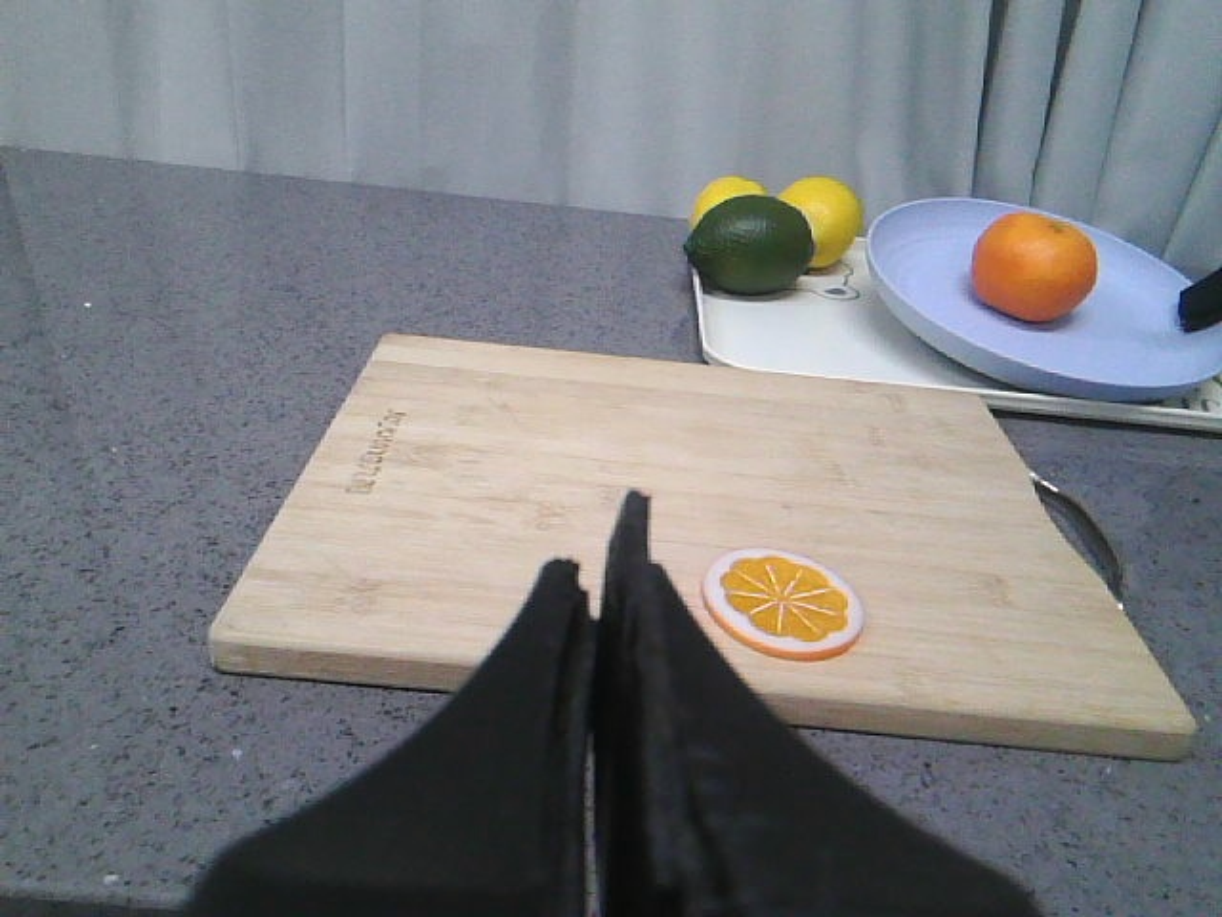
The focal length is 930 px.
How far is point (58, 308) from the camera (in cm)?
54.4
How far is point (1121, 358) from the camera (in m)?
0.577
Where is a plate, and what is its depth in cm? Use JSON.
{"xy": [1117, 348], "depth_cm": 58.8}
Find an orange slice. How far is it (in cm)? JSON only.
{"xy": [774, 600], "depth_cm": 34.1}
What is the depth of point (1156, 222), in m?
0.803
